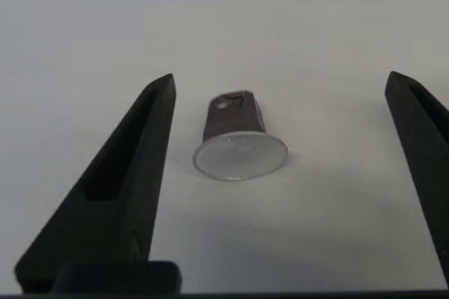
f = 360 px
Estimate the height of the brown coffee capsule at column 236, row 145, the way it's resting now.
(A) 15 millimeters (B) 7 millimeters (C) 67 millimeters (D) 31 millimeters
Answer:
(D) 31 millimeters
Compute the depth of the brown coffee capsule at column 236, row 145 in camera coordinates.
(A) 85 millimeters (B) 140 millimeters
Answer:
(B) 140 millimeters
